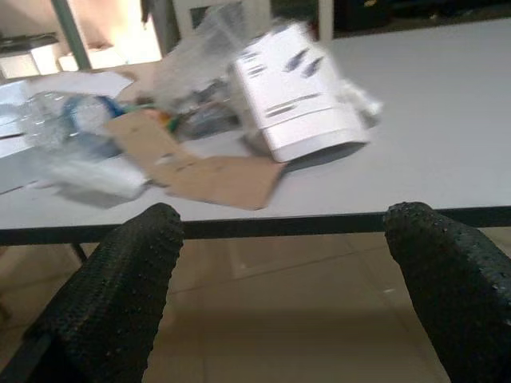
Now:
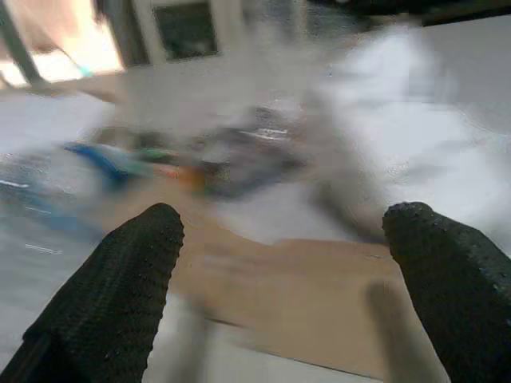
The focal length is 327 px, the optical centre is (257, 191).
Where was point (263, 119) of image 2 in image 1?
[217, 86]
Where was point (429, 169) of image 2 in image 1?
[290, 110]
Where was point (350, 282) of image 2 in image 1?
[236, 171]
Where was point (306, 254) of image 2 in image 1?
[222, 163]
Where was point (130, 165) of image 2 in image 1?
[131, 111]
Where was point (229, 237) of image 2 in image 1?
[181, 153]
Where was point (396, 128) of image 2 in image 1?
[275, 86]
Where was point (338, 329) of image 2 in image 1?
[218, 189]
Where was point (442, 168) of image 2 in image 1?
[299, 111]
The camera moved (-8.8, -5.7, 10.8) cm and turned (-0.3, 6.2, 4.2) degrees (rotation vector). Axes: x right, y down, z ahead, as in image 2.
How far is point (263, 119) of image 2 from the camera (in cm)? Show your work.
In image 1: (217, 86)
Lens distortion: small
With the camera's turn undone = (217, 86) rotated by (0.3, -6.2, -4.2) degrees = (172, 87)
Disparity in x = 172 - 263 = -91 px
Pixels from centre = 172 - 257 = -85 px
Depth = (focal length × move right - pixels from centre × move ahead) / disparity = (327 × (-8.8) - (-85) × 10.8) / (-91) = (-2877.6 - (-918)) / (-91) = -1959.6 / (-91) = 21.5 cm
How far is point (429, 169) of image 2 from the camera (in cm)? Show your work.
In image 1: (290, 110)
Lens distortion: small
With the camera's turn undone = (290, 110) rotated by (0.3, -6.2, -4.2) degrees = (248, 108)
Disparity in x = 248 - 429 = -181 px
Pixels from centre = 248 - 257 = -9 px
Depth = (focal length × move right - pixels from centre × move ahead) / disparity = (327 × (-8.8) - (-9) × 10.8) / (-181) = (-2877.6 - (-97.2)) / (-181) = -2780.4 / (-181) = 15.4 cm
